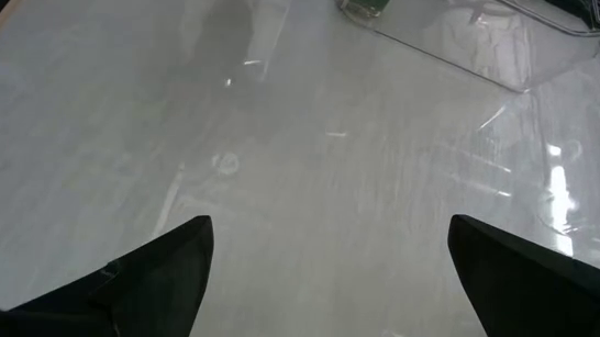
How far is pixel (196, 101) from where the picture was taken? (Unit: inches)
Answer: 10.0 inches.
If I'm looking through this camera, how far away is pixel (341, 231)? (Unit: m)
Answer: 0.251 metres.
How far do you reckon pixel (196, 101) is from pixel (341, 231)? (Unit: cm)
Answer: 13.7 centimetres.
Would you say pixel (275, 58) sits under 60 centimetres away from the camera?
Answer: Yep.
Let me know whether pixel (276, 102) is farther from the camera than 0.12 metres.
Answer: Yep.
